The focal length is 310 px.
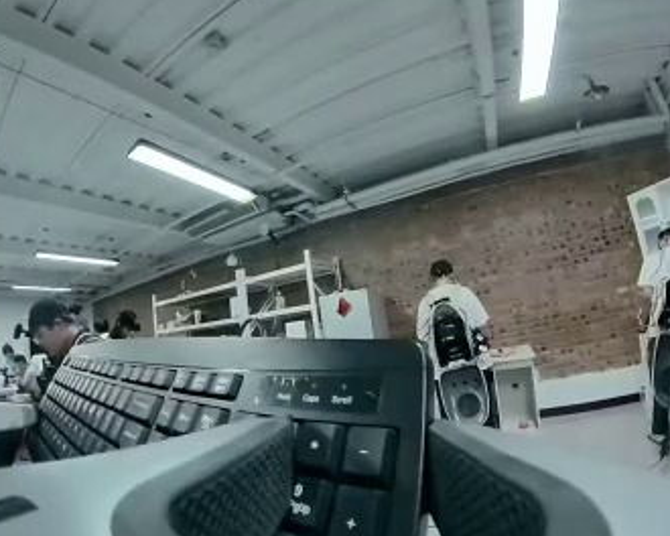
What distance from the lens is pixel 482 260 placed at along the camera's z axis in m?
2.924

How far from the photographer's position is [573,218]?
8.266ft

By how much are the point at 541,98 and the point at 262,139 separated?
2582mm

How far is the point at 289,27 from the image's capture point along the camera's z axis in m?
1.551

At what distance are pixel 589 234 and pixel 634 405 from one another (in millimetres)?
1701

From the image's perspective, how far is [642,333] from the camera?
6.789 ft

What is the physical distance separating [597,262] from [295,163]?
3187 millimetres

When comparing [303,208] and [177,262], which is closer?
[303,208]

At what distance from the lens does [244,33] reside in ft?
5.076

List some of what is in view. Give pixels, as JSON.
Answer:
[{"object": "keyboard", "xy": [151, 380]}]

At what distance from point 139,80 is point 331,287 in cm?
280.7

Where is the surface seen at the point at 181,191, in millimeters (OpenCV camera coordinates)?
(-1770, -873, 3335)

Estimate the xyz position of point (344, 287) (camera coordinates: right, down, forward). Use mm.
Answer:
(106, 229, 3654)

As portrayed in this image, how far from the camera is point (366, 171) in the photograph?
349.7 centimetres

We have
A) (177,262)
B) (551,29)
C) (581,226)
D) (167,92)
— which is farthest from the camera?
(177,262)

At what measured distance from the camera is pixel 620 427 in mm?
1718

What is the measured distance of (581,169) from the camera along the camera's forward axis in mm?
2501

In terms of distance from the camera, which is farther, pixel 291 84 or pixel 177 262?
pixel 177 262
